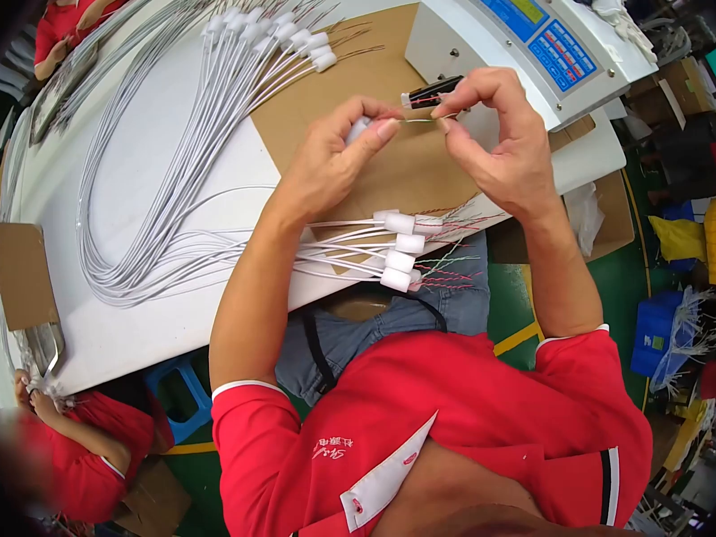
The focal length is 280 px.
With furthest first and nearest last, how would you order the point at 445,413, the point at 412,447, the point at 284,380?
the point at 284,380, the point at 445,413, the point at 412,447

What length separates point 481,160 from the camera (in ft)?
0.58

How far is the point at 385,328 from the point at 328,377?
0.14m

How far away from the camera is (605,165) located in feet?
1.13

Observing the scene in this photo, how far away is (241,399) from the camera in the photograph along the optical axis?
0.26 metres

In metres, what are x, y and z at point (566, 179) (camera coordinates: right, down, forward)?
(0.346, -0.147, 0.344)

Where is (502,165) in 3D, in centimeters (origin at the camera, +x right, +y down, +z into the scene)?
(10.6, -7.5, 17.2)

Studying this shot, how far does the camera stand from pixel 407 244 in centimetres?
31.4

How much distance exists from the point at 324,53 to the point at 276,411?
0.49 m

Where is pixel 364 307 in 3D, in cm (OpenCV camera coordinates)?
(1.5, 9.0, 63.8)

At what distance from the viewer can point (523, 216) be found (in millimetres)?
199

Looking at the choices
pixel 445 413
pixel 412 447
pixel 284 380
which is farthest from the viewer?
pixel 284 380

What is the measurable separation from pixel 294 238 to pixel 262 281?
0.06 metres

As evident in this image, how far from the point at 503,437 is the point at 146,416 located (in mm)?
1048

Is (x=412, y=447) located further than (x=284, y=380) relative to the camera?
No

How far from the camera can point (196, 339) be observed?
1.165ft

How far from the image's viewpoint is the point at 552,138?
0.35m

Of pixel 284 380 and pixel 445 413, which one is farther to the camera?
pixel 284 380

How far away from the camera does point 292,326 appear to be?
506mm

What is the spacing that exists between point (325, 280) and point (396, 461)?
233mm

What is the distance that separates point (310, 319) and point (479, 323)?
33.1 cm

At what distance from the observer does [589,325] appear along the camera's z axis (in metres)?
0.24
